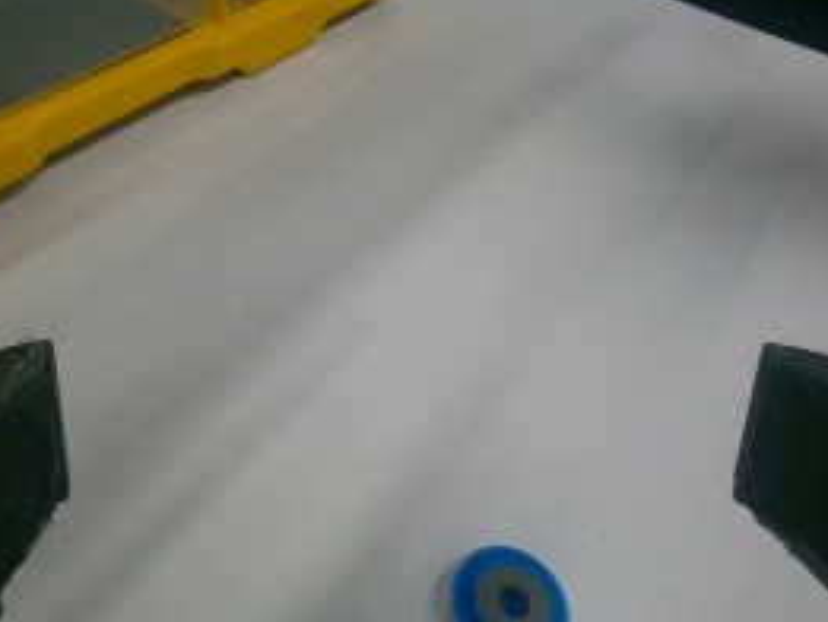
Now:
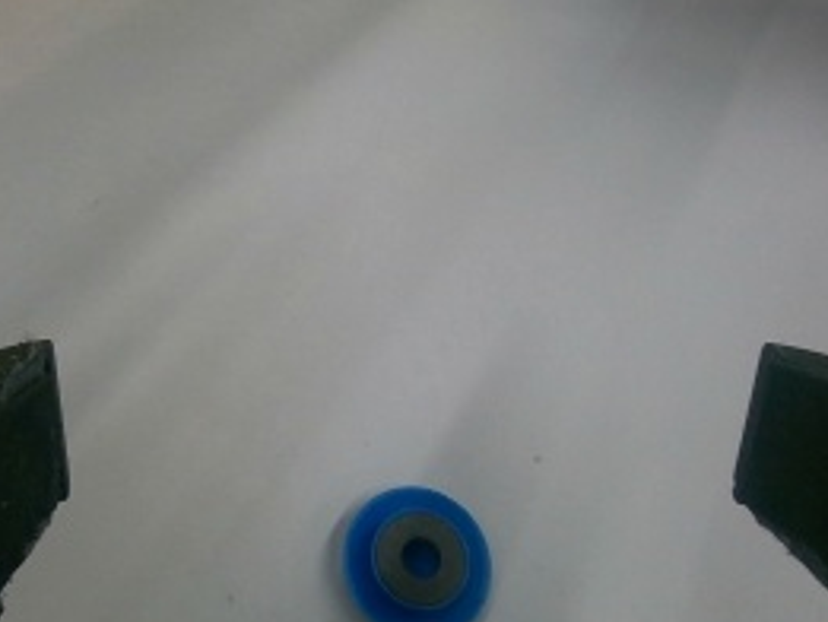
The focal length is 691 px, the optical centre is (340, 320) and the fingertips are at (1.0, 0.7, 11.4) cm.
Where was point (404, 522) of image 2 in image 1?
[498, 572]
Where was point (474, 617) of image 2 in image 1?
out of view
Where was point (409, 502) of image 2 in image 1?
[502, 558]
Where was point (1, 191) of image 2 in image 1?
[174, 289]
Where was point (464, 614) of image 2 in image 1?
out of view
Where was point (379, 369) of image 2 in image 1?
[472, 452]
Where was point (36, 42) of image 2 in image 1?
[203, 171]
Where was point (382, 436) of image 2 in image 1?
[476, 505]
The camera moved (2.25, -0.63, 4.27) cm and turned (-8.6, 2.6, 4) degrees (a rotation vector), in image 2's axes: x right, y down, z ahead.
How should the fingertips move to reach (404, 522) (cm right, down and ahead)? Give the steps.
Same point in image 1: (498, 572)
Lens distortion: small
Without the rotation = (498, 572) rotated by (8.6, -2.6, -4) degrees = (472, 448)
Disparity in y = 448 − 522 = -74 px
Pixels from centre = 448 − 320 = 128 px
Depth = (focal length × move down − pixels from centre × move ahead) ÷ disparity = (691 × (-0.63) − 128 × 4.27) ÷ (-74) = (-435.33 − 546.56) ÷ (-74) = -981.89 ÷ (-74) = 13.3 cm
Right of the camera = (x − centre x) × depth ÷ focal length = (404 − 340) × 13.3 ÷ 691 = 1.2 cm
Down from the camera = (y − centre y) × depth ÷ focal length = (522 − 320) × 13.3 ÷ 691 = 3.9 cm
From the fingertips = (right, down, depth) − fingertips = (1.2, 3.9, 13.3) − (1.0, 0.7, 11.4) = (0.2, 3.2, 1.9) cm
If I closed now, would that point be between the fingertips? no
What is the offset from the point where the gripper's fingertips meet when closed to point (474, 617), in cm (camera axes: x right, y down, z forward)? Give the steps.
Same point in image 1: out of view, so can't triangulate
Estimated depth ≈ 13.0 cm
Right of the camera = (x − centre x) × depth ÷ focal length = (474 − 340) × 13.0 ÷ 691 = 2.5 cm
Down from the camera = (y − centre y) × depth ÷ focal length = (617 − 320) × 13.0 ÷ 691 = 5.6 cm
From the fingertips = (right, down, depth) − fingertips = (2.5, 5.6, 13.0) − (1.0, 0.7, 11.4) = (1.5, 4.9, 1.6) cm
If I closed now, would that point be between the fingertips? no
